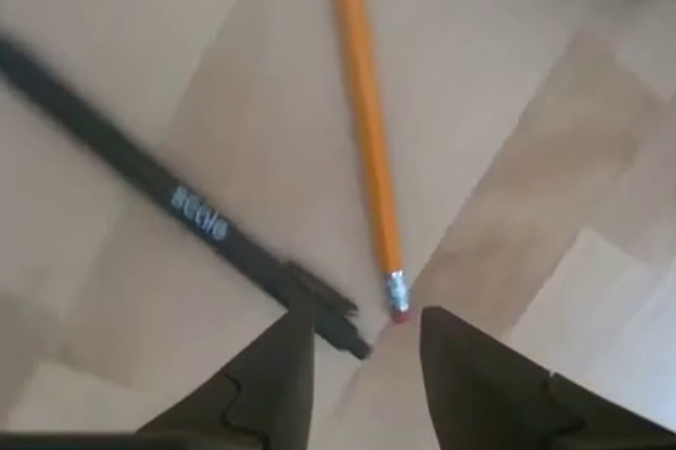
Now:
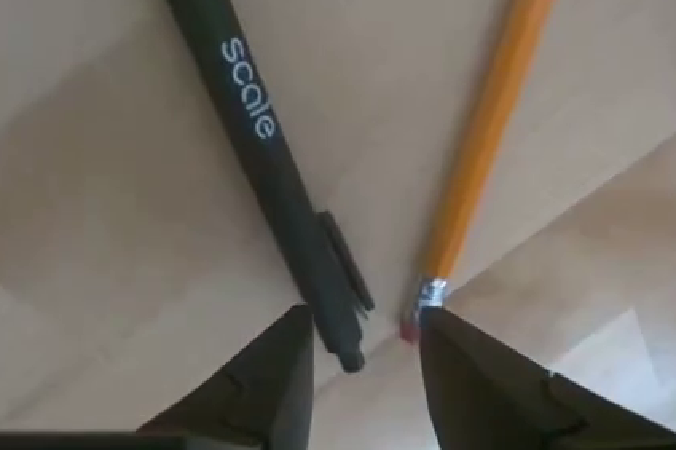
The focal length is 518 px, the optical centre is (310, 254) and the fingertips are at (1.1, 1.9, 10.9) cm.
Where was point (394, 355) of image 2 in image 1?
[395, 334]
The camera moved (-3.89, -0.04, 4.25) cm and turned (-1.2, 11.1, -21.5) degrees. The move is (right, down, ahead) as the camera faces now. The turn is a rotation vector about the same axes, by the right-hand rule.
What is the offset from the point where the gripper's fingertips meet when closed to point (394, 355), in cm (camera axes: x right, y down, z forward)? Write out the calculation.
Match in image 1: (395, 334)
Lens distortion: small
With the camera's turn undone = (395, 334) rotated by (1.2, -11.1, 21.5) degrees = (263, 329)
Parallax in x = 263 - 394 = -131 px
Pixels from centre = 263 - 310 = -47 px
Depth = (focal length * move right - pixels from centre * move ahead) / parallax = (518 * (-3.89) - (-47) * 4.25) / (-131) = (-2015.02 - (-199.75)) / (-131) = -1815.27 / (-131) = 13.9 cm
Right of the camera = (x - centre x) * depth / focal length = (394 - 310) * 13.9 / 518 = 2.3 cm
Down from the camera = (y - centre y) * depth / focal length = (355 - 254) * 13.9 / 518 = 2.7 cm
Offset = (right, down, depth) - fingertips = (2.3, 2.7, 13.9) - (1.1, 1.9, 10.9) = (1.2, 0.8, 3.0) cm
Between the fingers? no
